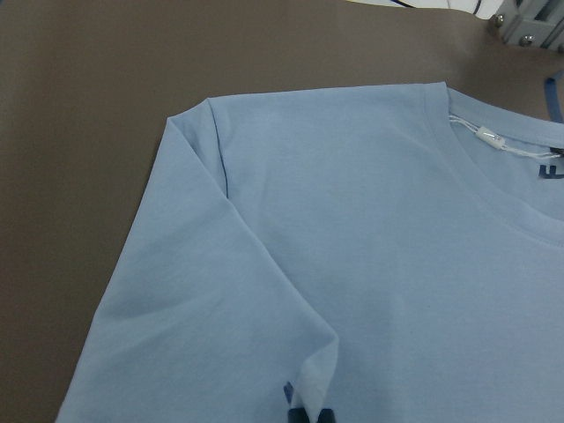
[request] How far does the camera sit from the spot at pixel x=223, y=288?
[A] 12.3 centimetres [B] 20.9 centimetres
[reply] [B] 20.9 centimetres
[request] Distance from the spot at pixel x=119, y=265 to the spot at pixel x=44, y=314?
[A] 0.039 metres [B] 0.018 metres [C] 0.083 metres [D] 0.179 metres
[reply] [A] 0.039 metres
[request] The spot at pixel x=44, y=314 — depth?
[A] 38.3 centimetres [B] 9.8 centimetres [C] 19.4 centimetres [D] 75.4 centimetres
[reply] [C] 19.4 centimetres
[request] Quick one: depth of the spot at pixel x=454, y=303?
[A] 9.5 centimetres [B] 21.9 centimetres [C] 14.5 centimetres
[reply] [B] 21.9 centimetres
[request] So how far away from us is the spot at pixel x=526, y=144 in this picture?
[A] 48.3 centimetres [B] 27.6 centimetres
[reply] [B] 27.6 centimetres
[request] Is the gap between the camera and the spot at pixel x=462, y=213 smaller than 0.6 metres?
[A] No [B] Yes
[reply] [B] Yes
